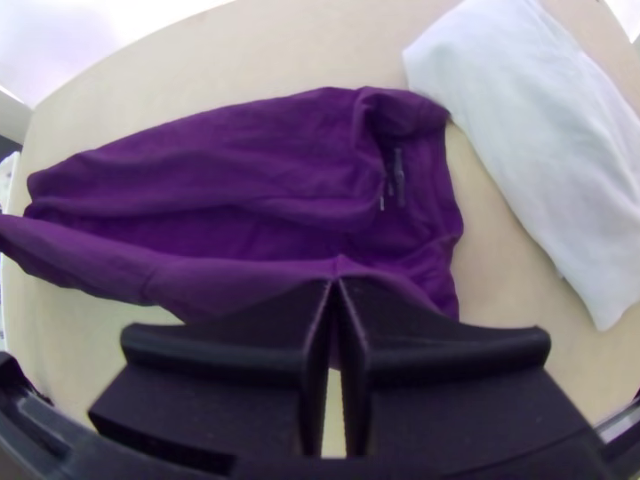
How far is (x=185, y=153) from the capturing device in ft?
0.816

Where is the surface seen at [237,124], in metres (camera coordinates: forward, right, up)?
(0.236, -0.070, 0.094)

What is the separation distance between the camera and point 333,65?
0.264 m

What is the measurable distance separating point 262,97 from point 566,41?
30.8cm

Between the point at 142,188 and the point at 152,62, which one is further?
the point at 152,62

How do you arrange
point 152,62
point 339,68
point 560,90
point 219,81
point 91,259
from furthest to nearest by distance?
point 152,62, point 219,81, point 339,68, point 91,259, point 560,90

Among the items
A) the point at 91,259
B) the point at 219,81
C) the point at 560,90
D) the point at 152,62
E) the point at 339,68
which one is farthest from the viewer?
the point at 152,62

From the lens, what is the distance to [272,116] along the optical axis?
0.230m

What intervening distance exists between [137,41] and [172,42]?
0.112 metres

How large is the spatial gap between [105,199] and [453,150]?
374 mm

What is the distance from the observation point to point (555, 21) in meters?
0.163

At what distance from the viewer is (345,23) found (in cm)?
26.8

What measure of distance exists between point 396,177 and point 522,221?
4.25 inches

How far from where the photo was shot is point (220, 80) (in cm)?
29.7

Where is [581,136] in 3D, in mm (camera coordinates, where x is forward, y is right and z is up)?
(155, 195, 71)

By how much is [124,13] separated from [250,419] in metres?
0.721

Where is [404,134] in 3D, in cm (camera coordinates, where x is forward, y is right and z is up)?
(21.7, 6.4, 8.0)

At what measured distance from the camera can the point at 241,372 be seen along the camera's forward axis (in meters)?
0.040

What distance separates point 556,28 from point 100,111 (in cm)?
60.3

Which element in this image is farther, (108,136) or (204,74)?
(108,136)

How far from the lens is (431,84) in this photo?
0.211 meters

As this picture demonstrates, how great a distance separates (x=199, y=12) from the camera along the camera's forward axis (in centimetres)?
33.3

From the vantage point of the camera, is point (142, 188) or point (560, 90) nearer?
point (560, 90)
